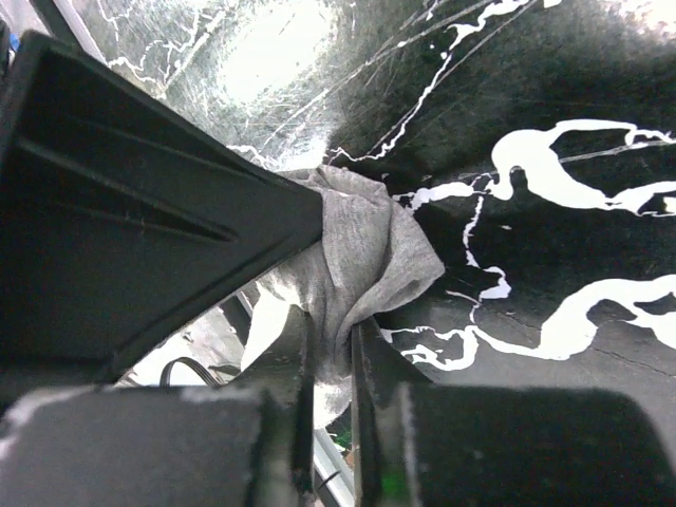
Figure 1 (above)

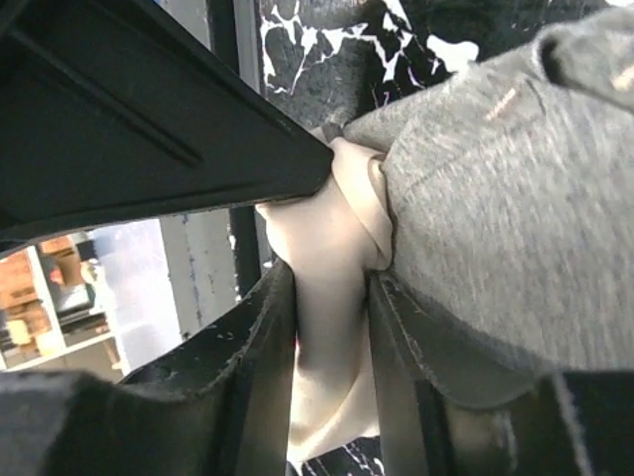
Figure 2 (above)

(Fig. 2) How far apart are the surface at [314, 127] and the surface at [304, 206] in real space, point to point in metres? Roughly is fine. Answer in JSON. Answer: {"result_m": 0.04}
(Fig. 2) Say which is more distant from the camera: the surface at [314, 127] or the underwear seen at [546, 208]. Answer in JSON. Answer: {"result": "surface at [314, 127]"}
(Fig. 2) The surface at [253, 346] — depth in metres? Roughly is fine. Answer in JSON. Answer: {"result_m": 0.09}
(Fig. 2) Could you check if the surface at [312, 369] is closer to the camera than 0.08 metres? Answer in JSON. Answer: {"result": false}
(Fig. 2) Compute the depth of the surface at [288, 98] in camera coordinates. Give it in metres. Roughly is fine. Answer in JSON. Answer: {"result_m": 0.17}
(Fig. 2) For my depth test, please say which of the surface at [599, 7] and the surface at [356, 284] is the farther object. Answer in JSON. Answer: {"result": "surface at [356, 284]"}
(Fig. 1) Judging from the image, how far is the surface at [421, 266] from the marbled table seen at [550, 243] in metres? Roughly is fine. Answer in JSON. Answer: {"result_m": 0.03}
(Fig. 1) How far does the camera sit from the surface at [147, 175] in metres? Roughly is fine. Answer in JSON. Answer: {"result_m": 0.09}
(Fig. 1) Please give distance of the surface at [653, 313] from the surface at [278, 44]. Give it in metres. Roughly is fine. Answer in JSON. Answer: {"result_m": 0.12}
